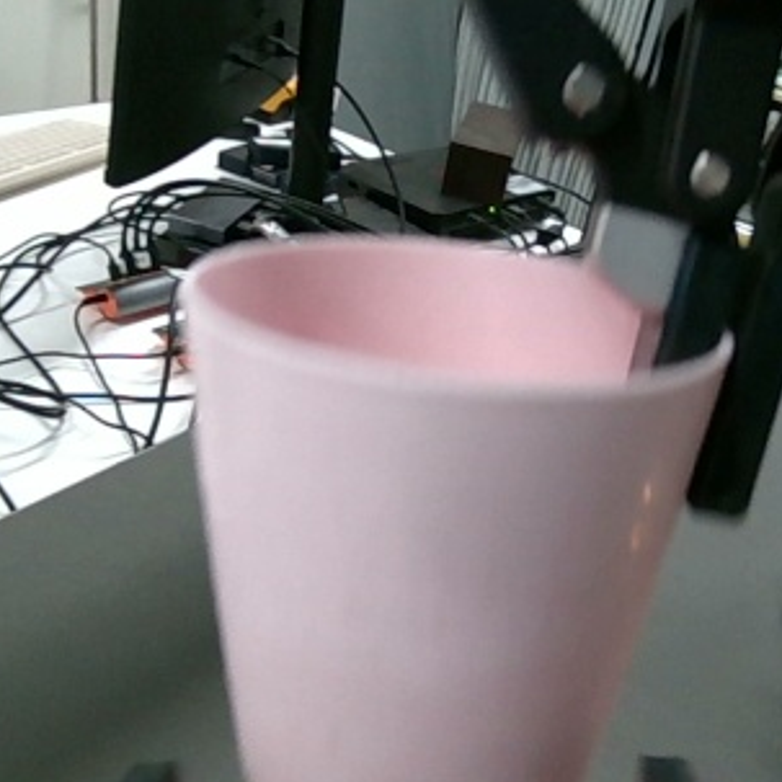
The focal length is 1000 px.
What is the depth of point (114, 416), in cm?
81.3
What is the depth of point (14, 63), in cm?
234.9
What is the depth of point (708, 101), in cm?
14.1
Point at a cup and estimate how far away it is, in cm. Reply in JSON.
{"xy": [429, 581], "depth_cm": 13.5}
